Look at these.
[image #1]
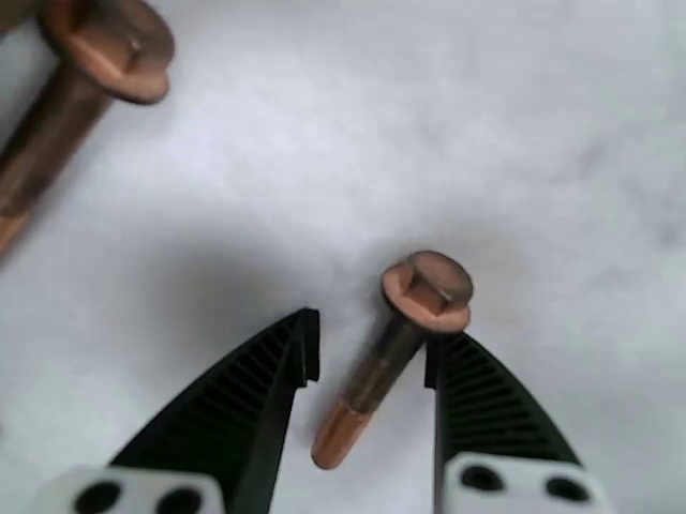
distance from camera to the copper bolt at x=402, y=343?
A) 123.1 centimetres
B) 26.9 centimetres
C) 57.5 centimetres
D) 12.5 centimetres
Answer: D
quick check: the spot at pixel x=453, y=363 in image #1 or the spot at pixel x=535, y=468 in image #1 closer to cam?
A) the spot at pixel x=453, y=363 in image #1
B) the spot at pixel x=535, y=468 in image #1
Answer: B
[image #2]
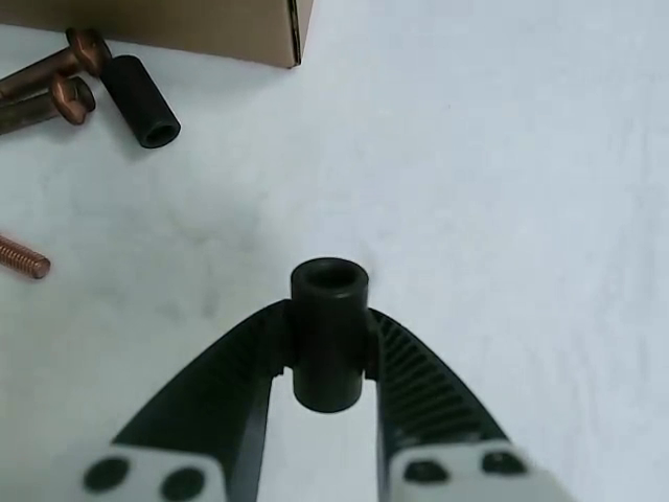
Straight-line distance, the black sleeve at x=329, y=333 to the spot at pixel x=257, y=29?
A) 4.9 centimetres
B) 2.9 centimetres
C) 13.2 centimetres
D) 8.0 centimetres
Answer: C
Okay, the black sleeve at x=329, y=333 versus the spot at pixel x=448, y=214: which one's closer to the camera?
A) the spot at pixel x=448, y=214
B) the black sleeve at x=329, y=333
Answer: B
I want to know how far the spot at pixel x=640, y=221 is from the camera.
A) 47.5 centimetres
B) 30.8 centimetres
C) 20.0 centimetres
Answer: C
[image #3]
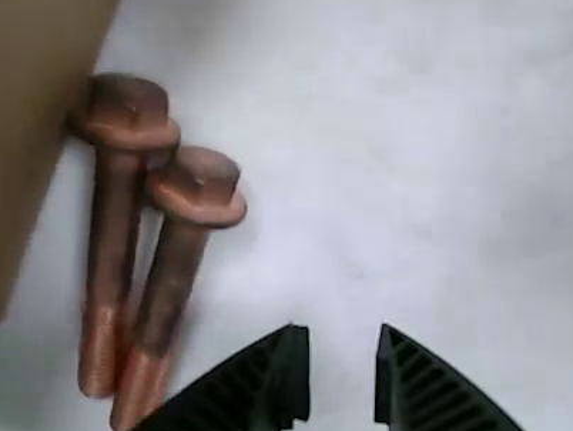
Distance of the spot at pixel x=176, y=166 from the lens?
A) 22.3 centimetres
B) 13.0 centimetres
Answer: B
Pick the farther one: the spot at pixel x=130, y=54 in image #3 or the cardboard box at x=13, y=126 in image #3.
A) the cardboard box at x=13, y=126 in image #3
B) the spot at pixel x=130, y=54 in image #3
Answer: B
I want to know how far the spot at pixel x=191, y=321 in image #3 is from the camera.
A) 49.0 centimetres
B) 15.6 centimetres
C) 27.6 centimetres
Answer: B
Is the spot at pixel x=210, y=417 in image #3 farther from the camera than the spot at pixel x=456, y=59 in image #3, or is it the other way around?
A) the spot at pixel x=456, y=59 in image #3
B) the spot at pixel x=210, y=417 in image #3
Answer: A
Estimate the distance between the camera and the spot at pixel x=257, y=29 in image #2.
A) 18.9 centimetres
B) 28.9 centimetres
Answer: A
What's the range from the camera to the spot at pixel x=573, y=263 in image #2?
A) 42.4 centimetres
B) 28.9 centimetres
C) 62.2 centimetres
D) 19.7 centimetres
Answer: D
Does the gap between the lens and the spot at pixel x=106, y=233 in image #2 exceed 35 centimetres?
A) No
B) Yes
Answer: A
